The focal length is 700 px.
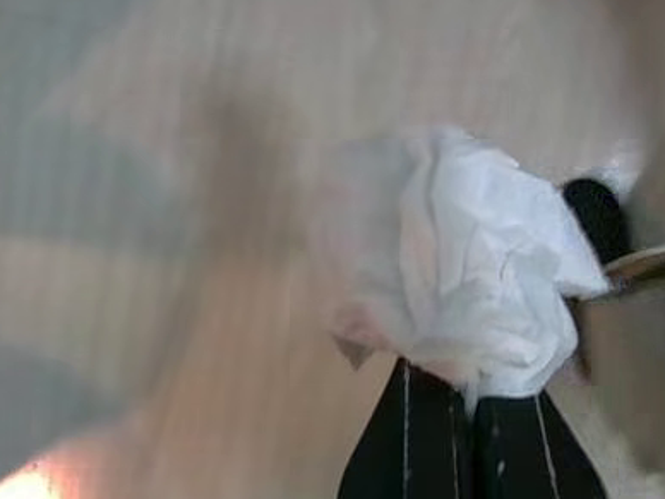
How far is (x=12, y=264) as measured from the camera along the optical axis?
0.79 metres

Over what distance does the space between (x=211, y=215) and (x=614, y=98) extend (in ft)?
1.29

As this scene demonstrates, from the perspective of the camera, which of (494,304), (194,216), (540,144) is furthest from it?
(194,216)

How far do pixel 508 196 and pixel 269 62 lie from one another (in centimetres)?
60.2

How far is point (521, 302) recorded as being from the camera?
3.38 inches

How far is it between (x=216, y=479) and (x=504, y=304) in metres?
0.70

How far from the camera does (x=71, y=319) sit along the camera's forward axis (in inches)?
30.22

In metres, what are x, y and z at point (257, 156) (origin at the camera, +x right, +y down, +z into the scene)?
(-0.070, -0.089, 0.680)

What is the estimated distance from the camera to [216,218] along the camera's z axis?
698 millimetres

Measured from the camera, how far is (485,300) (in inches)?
3.35

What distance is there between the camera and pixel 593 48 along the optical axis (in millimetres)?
578

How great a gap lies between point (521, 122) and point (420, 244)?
0.55 m

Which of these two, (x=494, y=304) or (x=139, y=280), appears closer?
(x=494, y=304)

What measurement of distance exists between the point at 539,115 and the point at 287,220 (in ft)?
0.83

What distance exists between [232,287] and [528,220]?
24.38 inches

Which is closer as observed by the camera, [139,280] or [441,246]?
[441,246]

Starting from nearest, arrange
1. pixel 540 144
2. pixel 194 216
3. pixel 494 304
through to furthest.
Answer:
pixel 494 304
pixel 540 144
pixel 194 216

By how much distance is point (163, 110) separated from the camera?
70.9 cm

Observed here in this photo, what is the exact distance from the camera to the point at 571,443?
0.251 ft

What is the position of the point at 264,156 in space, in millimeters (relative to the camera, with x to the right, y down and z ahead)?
(-64, -89, 678)

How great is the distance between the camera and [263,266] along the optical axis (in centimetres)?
68.6

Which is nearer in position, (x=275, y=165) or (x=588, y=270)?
(x=588, y=270)

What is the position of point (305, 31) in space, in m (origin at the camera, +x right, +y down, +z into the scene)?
(-0.024, -0.203, 0.650)
